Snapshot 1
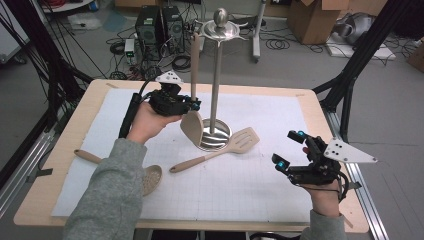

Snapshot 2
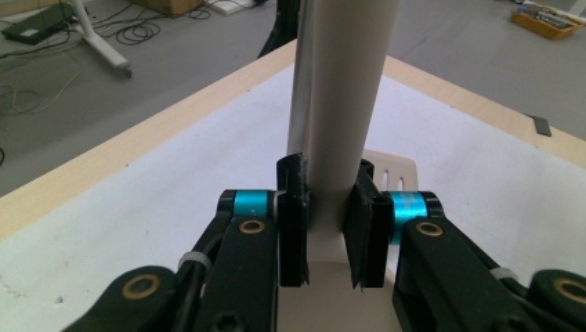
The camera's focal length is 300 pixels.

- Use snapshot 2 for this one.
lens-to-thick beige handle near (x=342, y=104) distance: 2.6 inches
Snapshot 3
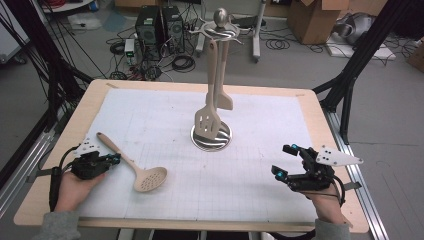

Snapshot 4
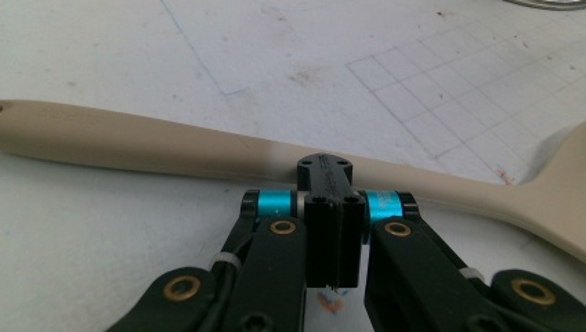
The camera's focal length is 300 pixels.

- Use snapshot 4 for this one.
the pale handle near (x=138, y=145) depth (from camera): 3.7 inches
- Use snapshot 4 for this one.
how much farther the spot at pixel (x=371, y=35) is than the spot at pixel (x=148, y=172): 2.7 inches
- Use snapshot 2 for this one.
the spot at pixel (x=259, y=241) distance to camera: 2.5 inches
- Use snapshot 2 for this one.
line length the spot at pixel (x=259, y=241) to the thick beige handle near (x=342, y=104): 1.4 inches
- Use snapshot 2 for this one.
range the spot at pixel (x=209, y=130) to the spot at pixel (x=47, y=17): 82.0 inches
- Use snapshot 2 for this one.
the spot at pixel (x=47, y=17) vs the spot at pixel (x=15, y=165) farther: The spot at pixel (x=47, y=17)
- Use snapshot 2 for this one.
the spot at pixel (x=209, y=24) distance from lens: 75.9 inches
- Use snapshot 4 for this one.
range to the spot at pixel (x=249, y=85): 6.1 inches
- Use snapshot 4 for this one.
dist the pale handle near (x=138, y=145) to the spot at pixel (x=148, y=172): 1.1 inches
